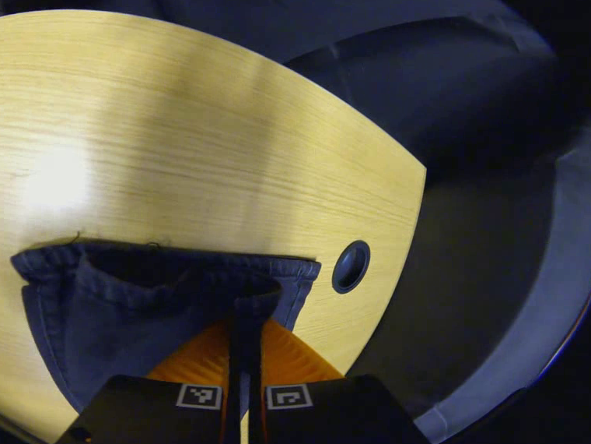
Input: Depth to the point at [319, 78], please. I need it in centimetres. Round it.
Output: About 43 centimetres from the camera.
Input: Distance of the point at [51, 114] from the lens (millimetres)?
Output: It's 75 millimetres away.
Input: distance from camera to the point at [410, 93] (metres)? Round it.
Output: Maybe 0.38 metres.
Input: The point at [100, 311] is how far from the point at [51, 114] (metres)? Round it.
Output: About 0.14 metres, straight-line.
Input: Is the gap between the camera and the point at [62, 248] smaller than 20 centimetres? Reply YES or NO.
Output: YES
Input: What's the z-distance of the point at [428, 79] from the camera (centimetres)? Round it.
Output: I'd estimate 33 centimetres.
